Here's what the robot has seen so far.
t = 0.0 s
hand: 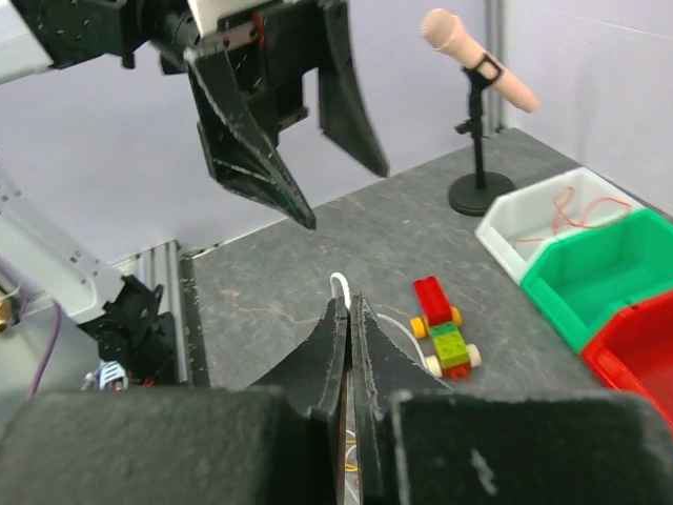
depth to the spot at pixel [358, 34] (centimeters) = 80.3
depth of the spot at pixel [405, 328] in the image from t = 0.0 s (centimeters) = 61.4
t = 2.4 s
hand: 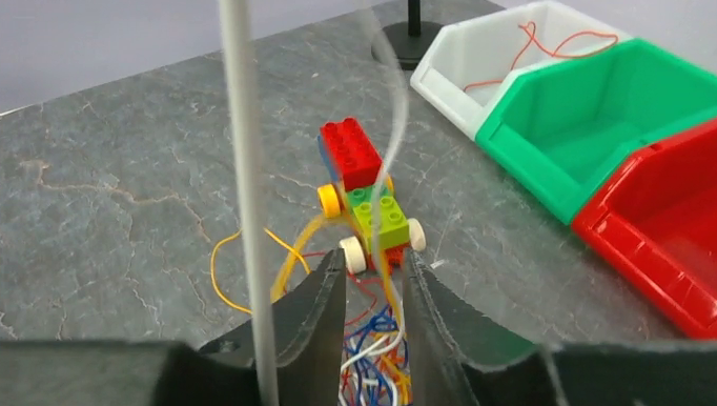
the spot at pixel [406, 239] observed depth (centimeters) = 32.7
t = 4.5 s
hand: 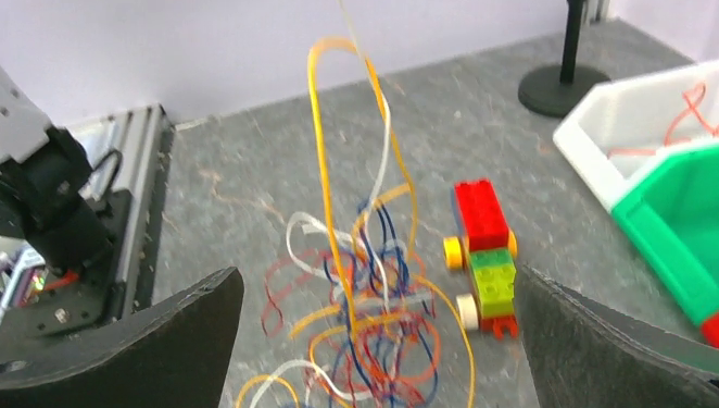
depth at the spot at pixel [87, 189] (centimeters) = 60.3
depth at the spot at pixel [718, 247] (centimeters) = 38.7
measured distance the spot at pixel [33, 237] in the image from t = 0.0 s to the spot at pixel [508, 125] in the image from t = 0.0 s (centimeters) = 88.4
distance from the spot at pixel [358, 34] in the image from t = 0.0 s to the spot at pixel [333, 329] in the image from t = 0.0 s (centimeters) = 80.3
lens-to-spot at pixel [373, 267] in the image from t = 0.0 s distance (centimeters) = 71.7
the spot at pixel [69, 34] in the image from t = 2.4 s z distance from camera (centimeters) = 61.8
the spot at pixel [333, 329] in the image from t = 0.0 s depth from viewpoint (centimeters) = 11.1
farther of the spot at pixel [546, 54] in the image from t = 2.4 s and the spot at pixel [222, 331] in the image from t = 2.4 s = spot at pixel [546, 54] in the image from t = 2.4 s
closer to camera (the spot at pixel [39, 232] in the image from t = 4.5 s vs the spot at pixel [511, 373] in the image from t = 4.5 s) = spot at pixel [511, 373] in the image from t = 4.5 s
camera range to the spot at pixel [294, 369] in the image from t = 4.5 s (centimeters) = 37.6
